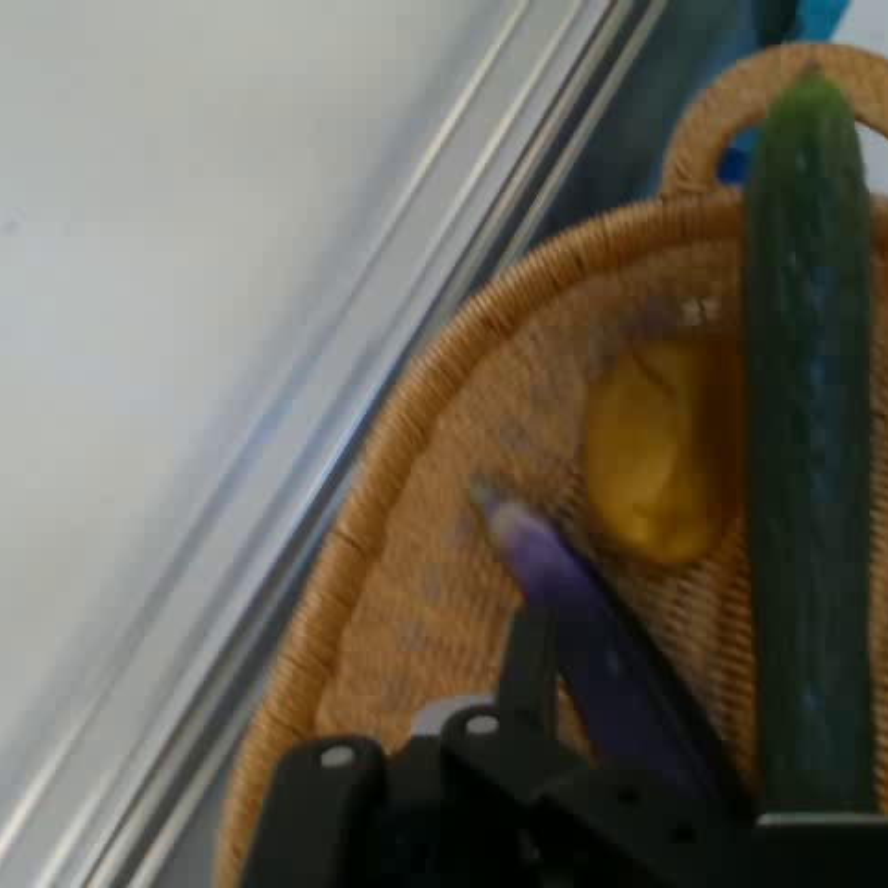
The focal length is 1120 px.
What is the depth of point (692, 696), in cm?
38.8
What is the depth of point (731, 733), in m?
0.393
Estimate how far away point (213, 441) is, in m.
0.516
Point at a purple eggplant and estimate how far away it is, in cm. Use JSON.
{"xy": [644, 720], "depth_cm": 37.3}
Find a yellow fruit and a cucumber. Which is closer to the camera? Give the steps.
Yellow fruit: pixel (665, 426), depth: about 38.1 cm
Cucumber: pixel (807, 226), depth: about 31.8 cm
Compare the depths: 31.8 < 38.1
Closer: cucumber
